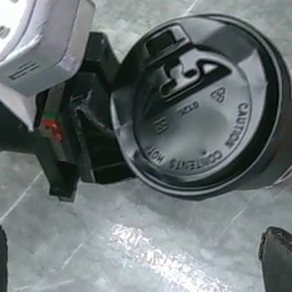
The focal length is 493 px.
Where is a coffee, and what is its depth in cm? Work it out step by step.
Position in the image: (205, 106)
Opposite edges: (114, 129), (290, 85)
Size in pixels = √((290 − 114)² + (129 − 85)²) = 181 px
Real size ≈ 7.8 cm
Distance from the camera = focal length × real size / size in pixels = 493 × 7.8 / 181 = 21.2 cm
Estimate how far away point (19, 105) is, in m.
0.235
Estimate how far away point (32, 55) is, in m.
0.198
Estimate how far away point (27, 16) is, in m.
0.202
